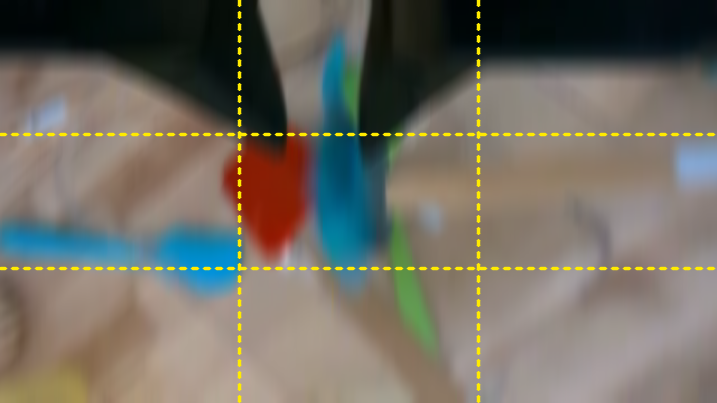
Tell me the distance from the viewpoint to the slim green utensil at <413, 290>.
About 23.2 cm.
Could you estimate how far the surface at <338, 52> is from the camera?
About 24.3 cm.
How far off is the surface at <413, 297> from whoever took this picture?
About 23.2 cm.
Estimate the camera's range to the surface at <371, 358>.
About 23.6 cm.
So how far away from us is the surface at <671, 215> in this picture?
About 20.5 cm.
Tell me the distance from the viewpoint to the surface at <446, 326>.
About 22.8 cm.
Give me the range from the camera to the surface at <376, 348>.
About 23.6 cm.
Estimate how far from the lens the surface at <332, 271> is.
About 24.3 cm.
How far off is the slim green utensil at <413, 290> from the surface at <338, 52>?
About 16.5 cm.
